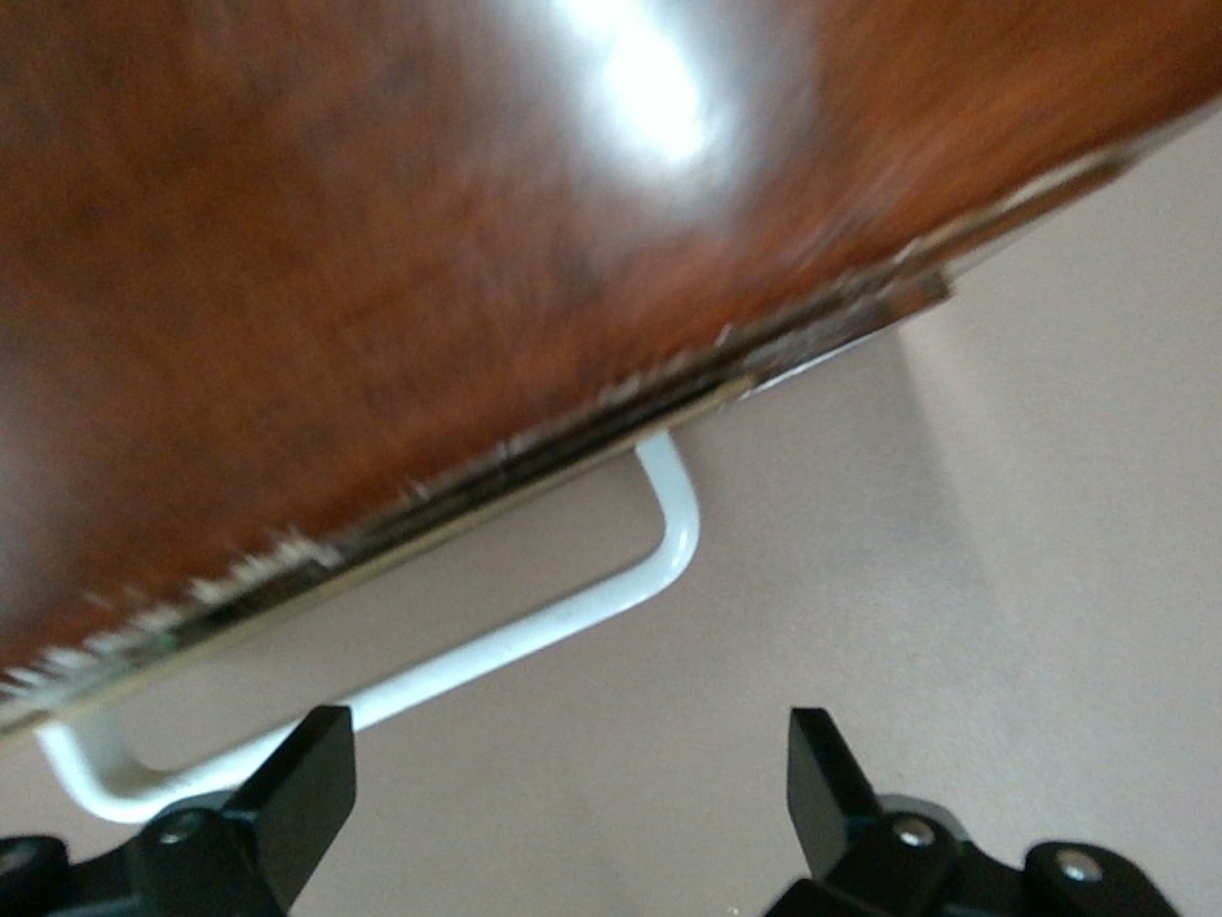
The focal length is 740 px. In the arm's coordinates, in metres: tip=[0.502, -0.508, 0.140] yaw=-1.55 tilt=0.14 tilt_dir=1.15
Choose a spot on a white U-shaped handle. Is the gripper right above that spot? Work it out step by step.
White U-shaped handle: at (573, 621)
Where the gripper would land: (637, 605)
Offset right in the image: about -0.027 m
Offset up in the image: about -0.007 m
Image right, in the arm's axes = (cos(yaw), sin(yaw)) = (cos(-1.55), sin(-1.55)) = (0.021, -1.000)
Image up, in the arm's axes = (-sin(yaw), cos(yaw)) = (1.000, 0.021)
Move = offset right * image right + offset up * image up = -0.027 * (0.021, -1.000) + (-0.007) * (1.000, 0.021) = (-0.008, 0.027) m
Goal = tip + move = (0.502, -0.508) + (-0.008, 0.027) = (0.494, -0.481) m
Length of the move = sqrt((-0.008)^2 + 0.027^2) = 0.028 m
Lined up (within 0.02 m)? 0.028 >= 0.02, so no
